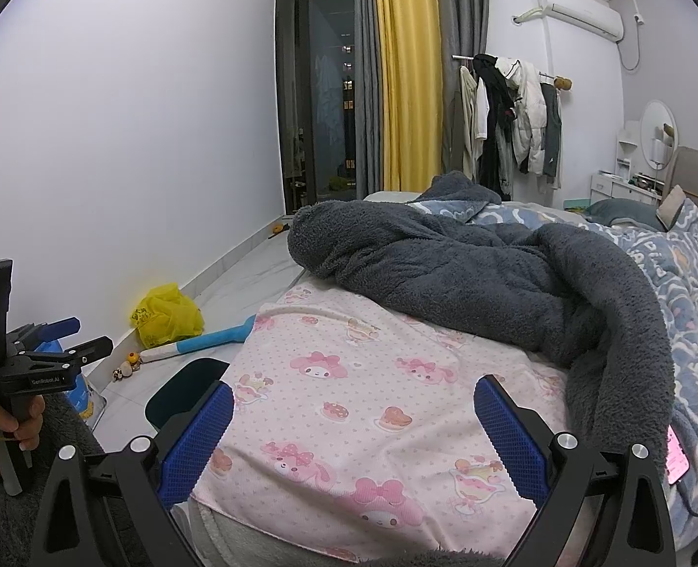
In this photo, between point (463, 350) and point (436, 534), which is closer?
point (436, 534)

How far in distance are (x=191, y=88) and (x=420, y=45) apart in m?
1.532

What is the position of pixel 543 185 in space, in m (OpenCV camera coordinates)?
(1.488, -0.770, 1.873)

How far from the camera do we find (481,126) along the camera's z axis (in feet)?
5.030

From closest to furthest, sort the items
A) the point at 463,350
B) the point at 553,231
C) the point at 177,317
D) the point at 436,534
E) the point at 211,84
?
the point at 436,534
the point at 463,350
the point at 553,231
the point at 177,317
the point at 211,84

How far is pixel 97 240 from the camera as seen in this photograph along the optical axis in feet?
2.783

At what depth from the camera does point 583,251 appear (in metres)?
0.318

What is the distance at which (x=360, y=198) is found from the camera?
215.3cm

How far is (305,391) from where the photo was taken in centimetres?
31.6

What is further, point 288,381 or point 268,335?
point 268,335

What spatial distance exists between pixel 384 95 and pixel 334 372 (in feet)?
6.568

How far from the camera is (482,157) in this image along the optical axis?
1.707 metres

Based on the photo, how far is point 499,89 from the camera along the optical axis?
142.2 cm

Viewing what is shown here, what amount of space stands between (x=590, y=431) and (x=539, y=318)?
0.611 ft

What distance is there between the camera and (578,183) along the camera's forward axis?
1809mm

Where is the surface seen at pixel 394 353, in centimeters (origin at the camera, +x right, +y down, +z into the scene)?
(5.9, 9.2, 38.3)

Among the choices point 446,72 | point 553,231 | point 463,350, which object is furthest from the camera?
point 446,72

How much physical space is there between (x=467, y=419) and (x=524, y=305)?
19.7 cm

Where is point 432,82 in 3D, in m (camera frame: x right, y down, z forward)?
(0.567, -1.395, 1.679)

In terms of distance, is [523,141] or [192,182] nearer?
[192,182]

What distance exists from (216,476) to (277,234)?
7.388 feet

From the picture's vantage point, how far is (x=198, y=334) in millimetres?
1150

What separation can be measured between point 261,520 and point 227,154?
1923 millimetres
